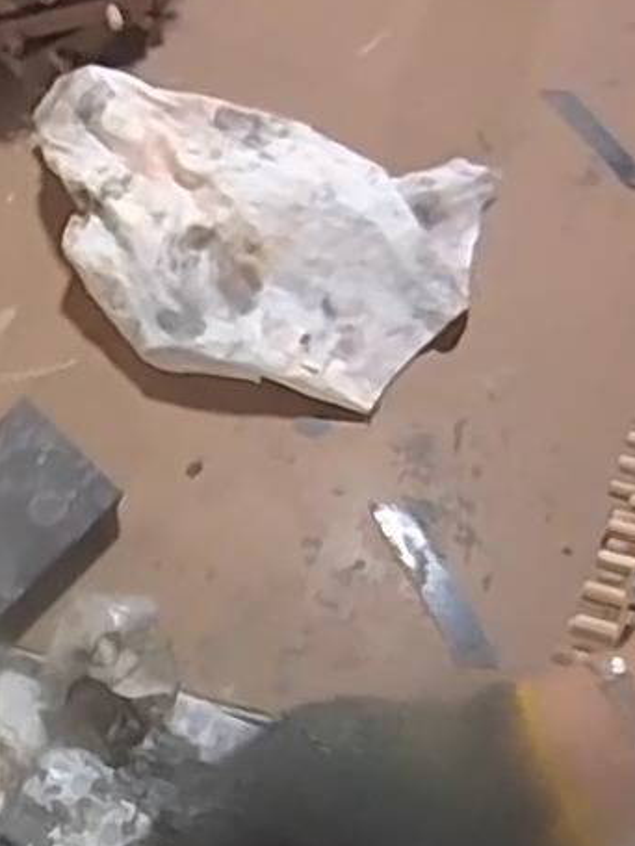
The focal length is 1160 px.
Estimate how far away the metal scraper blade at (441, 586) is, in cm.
56.0
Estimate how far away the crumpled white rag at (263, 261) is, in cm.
64.0
